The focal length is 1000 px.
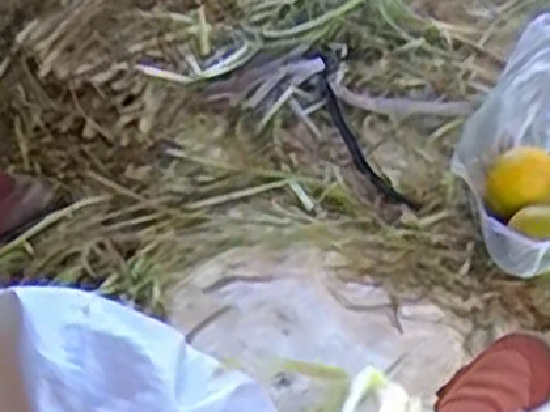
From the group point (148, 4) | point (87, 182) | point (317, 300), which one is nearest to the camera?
point (317, 300)

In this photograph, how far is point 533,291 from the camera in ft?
3.101

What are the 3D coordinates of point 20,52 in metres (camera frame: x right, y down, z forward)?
(-0.270, -0.162, 1.077)

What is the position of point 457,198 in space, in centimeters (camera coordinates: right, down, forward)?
(18.9, -0.8, 103.7)

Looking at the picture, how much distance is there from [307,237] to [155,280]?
0.154 m

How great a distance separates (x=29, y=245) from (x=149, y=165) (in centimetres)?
17.0

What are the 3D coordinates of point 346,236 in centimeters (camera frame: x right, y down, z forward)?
(7.0, 3.0, 98.3)

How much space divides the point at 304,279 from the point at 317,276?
13mm

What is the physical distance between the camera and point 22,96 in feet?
3.556

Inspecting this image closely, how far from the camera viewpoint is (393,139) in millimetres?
1117

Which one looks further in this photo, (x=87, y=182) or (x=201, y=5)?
(x=201, y=5)

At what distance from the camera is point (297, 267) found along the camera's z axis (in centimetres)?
95.5

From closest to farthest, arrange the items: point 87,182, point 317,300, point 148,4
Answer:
point 317,300 → point 87,182 → point 148,4

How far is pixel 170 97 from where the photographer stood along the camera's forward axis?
111.2cm

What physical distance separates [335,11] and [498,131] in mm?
310

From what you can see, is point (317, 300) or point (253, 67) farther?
point (253, 67)

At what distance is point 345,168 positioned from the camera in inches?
42.29

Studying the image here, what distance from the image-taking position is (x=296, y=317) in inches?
35.78

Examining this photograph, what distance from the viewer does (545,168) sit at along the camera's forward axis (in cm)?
100.1

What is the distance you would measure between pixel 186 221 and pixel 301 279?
0.140m

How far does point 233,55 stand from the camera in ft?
3.966

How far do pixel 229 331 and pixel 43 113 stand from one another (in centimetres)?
35.2
